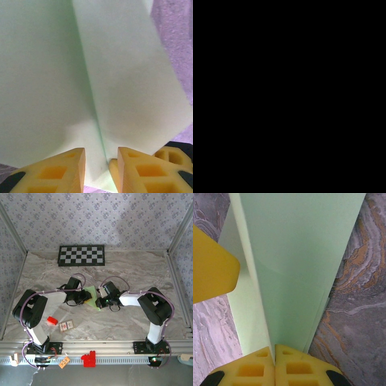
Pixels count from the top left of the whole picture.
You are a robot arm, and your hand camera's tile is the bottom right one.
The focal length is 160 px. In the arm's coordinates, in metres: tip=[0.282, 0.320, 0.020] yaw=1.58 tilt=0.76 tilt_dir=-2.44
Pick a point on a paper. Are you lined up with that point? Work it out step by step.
Paper: pixel (298, 255)
Spot straight below the gripper: (278, 351)
Gap right in the image ≈ 0.017 m
Gap up in the image ≈ 0.055 m
Image right, in the arm's axes = (cos(yaw), sin(yaw)) = (cos(1.58), sin(1.58)) = (-0.009, 1.000)
Image up, in the arm's axes = (-sin(yaw), cos(yaw)) = (-1.000, -0.009)
Move = gap right × image right + gap up × image up = 0.017 × (-0.009, 1.000) + 0.055 × (-1.000, -0.009) = (-0.055, 0.017) m
Target = tip + move = (0.282, 0.320) + (-0.055, 0.017) = (0.227, 0.337) m
Length of the move = √((-0.055)² + 0.017²) = 0.058 m
Lined up (within 0.02 m)? 0.058 ≥ 0.02, so no
